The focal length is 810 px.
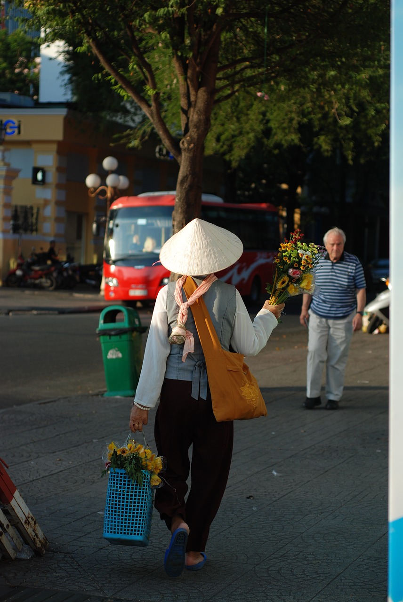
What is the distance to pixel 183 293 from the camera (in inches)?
167

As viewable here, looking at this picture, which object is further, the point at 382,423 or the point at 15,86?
the point at 15,86

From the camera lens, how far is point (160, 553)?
15.4 ft

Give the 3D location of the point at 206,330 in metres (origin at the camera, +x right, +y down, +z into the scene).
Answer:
(0.03, 0.15, 4.19)

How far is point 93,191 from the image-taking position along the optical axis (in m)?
33.2

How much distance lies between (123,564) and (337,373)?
4988 mm

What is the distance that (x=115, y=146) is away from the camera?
1345 inches

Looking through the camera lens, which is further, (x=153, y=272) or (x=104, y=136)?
(x=104, y=136)

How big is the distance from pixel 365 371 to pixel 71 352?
16.2 ft

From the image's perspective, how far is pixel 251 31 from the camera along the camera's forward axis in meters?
12.0

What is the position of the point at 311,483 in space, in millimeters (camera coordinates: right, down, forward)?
(829, 1370, 6109)

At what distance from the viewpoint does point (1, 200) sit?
95.4 feet

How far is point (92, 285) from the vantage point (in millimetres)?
30812

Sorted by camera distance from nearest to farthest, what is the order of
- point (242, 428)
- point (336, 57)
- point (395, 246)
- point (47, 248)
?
point (395, 246) → point (242, 428) → point (336, 57) → point (47, 248)

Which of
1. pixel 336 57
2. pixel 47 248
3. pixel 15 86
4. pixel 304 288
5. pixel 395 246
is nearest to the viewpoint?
pixel 395 246

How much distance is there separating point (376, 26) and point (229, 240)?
25.0ft

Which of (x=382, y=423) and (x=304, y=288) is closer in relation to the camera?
(x=304, y=288)

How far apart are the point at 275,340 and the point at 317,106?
528 centimetres

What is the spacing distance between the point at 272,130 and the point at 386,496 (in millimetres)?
17921

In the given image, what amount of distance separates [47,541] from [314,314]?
5.09 m

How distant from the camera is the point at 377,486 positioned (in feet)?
19.7

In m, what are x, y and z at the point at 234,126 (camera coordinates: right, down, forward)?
(0.79, -4.19, 19.55)

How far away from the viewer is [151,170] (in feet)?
124
